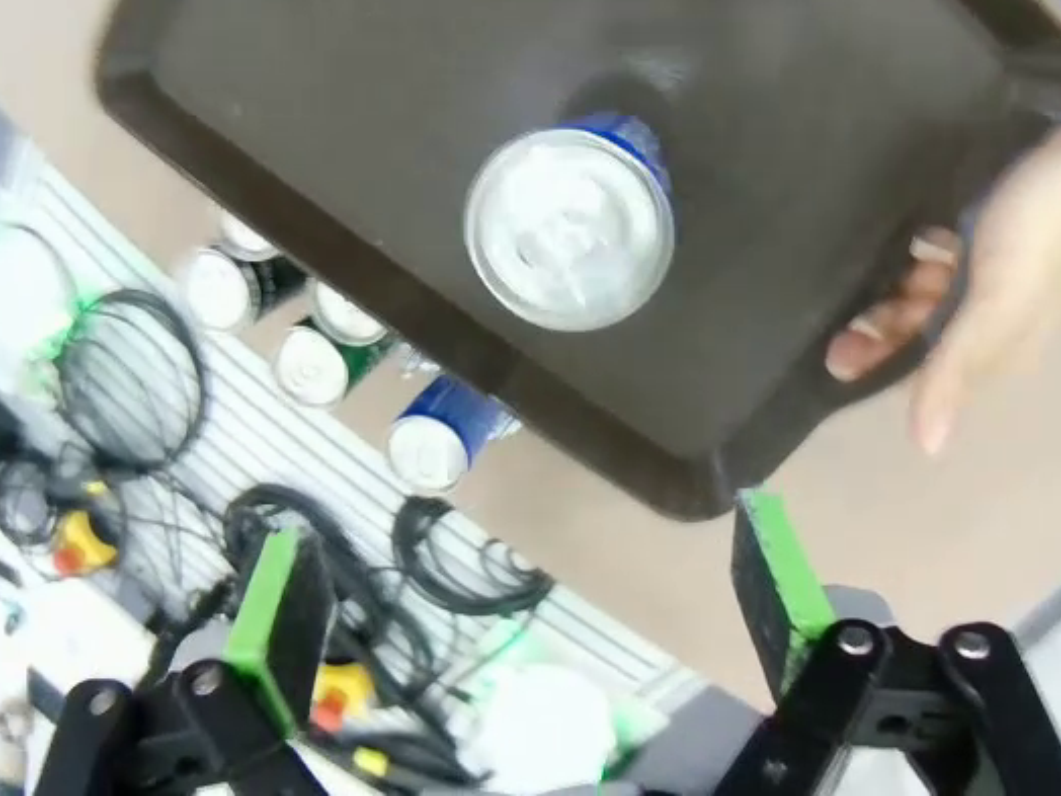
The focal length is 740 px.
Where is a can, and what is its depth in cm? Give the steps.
Position in the image: (438, 436)
Edges: (411, 404), (472, 461)
Apparent span = sqrt((472 - 411)**2 + (461 - 404)**2) = 83 px
Actual span ~ 4.7 cm
Depth = focal length * actual span / apparent span = 740 * 4.7 / 83 = 41.9 cm
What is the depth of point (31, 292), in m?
0.701
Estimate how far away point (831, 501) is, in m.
0.539
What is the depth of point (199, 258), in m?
0.384
